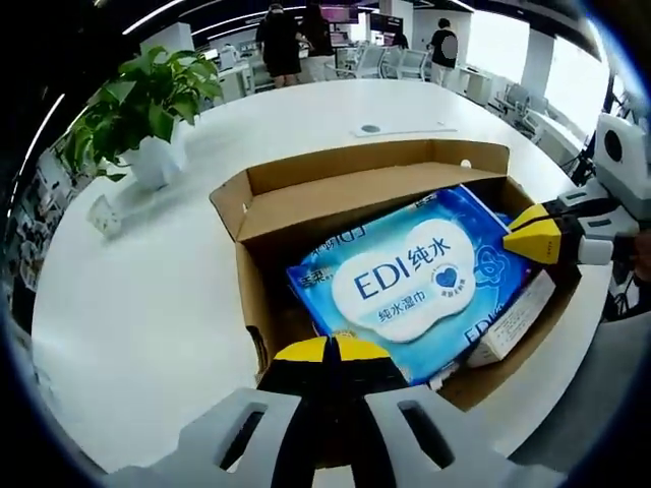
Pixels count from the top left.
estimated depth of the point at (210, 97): 32.5 cm
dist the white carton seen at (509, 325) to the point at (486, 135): 58.1 cm
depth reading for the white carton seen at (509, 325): 11.8 cm
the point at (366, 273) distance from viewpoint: 14.8 cm
